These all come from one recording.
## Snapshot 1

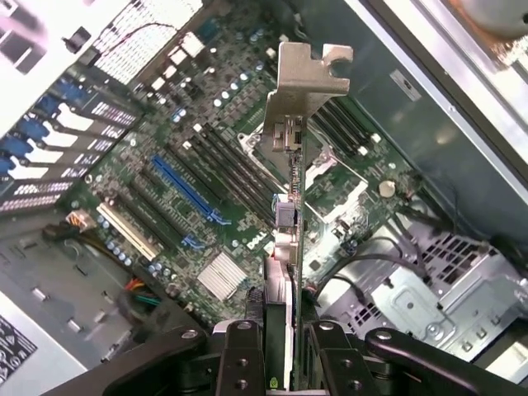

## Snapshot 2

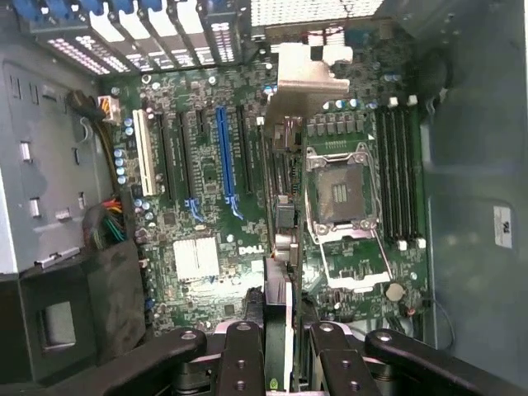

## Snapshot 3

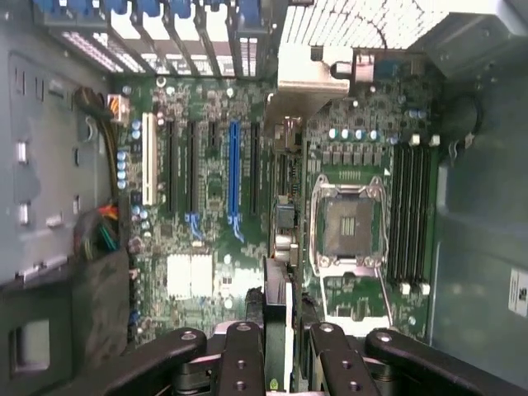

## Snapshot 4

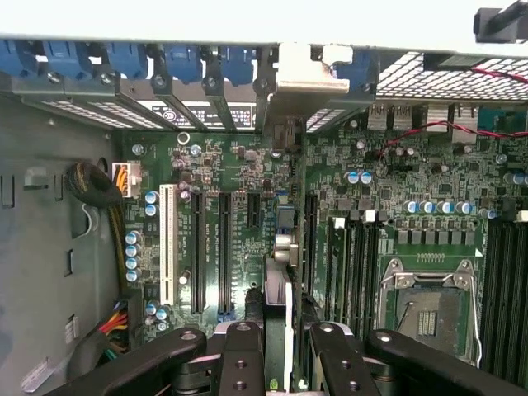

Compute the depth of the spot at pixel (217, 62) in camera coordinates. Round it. 5 inches
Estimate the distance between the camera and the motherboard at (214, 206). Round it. 9 inches
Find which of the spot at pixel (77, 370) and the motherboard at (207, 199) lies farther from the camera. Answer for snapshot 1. The motherboard at (207, 199)
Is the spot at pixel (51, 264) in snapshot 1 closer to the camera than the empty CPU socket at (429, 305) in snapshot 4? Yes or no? No
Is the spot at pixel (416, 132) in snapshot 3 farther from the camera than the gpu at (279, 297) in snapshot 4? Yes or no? Yes
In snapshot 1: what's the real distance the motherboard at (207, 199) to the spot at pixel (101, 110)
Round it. 6 inches
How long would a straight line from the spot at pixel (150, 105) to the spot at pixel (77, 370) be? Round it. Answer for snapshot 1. 11 inches
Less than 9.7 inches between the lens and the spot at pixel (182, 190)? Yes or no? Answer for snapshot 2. No
